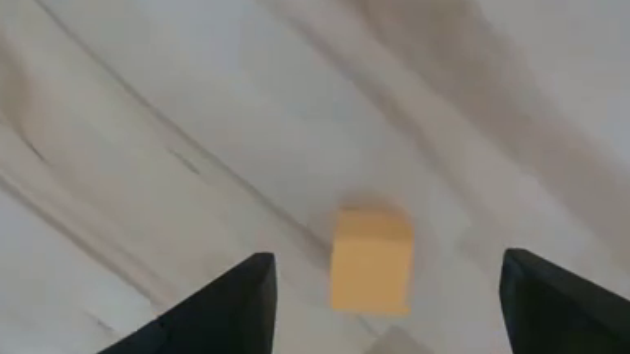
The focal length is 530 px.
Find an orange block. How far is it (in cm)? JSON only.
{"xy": [371, 269], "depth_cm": 20.0}
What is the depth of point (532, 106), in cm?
20.7
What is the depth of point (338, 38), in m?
0.203
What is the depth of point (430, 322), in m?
0.236
